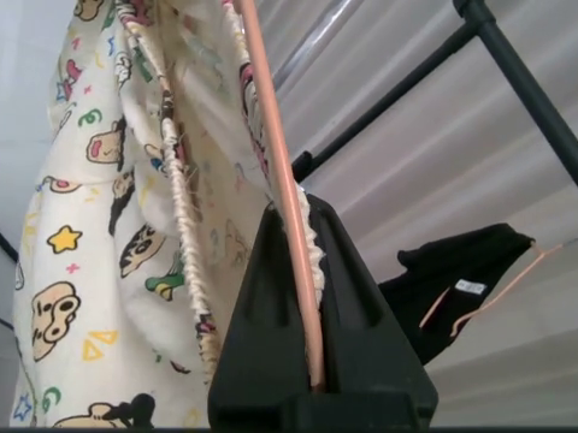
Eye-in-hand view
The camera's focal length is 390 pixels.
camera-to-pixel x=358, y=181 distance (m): 1.319
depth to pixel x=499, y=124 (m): 0.985
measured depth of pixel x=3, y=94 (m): 1.188
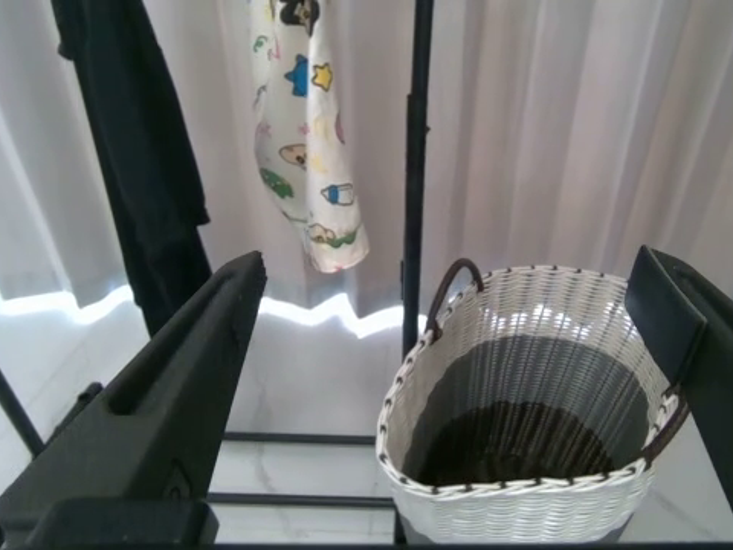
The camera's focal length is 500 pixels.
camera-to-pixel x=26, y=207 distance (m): 1.247
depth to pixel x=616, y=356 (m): 0.800
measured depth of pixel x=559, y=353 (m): 0.851
